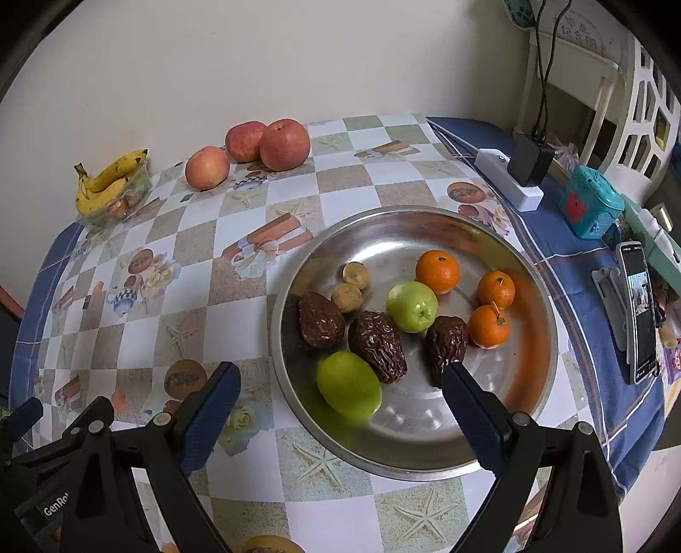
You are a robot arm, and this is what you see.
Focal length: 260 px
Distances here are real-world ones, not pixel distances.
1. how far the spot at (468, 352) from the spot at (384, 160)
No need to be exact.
284 mm
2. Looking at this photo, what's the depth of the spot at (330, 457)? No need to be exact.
166 mm
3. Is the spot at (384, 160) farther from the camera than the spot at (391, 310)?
Yes
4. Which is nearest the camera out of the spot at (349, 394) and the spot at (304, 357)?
The spot at (349, 394)
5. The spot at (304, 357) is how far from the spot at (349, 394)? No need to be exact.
51 mm
